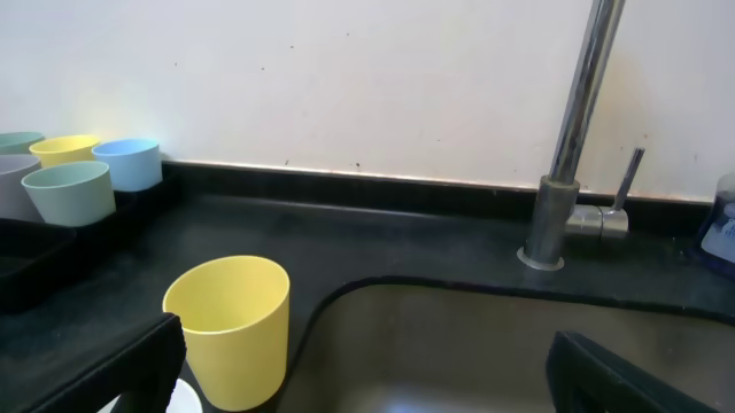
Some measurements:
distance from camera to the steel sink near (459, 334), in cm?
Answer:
It's 31.2 cm away.
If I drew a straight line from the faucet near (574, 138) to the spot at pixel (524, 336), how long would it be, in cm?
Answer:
Best guess: 18.1 cm.
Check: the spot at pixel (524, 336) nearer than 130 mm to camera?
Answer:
no
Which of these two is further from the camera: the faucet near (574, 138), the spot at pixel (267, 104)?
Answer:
The more distant is the spot at pixel (267, 104).
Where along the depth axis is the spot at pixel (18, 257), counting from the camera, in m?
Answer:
The spot at pixel (18, 257) sits about 0.408 m away.
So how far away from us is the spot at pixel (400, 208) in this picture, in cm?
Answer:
About 50.4 cm.
